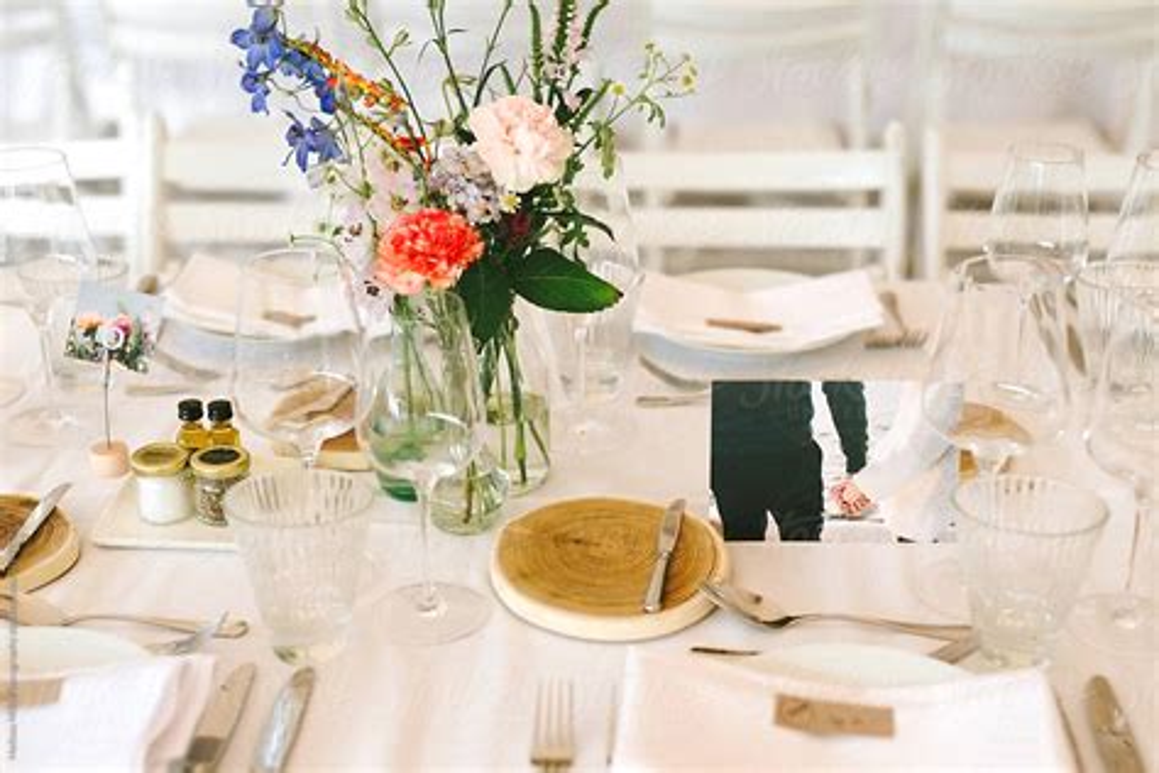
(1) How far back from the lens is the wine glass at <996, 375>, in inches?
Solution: ~66.0 inches.
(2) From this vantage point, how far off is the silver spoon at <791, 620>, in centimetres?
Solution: ~159.4 centimetres.
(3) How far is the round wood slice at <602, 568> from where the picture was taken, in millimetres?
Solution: ~1642 millimetres.
